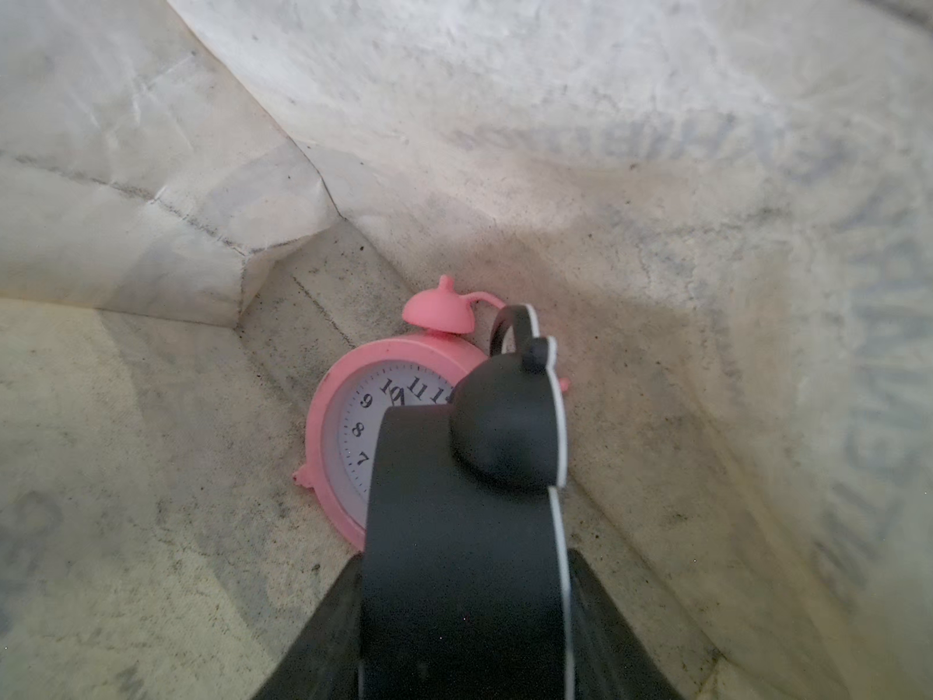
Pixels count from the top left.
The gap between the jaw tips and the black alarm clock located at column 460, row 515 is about 2.4 centimetres.
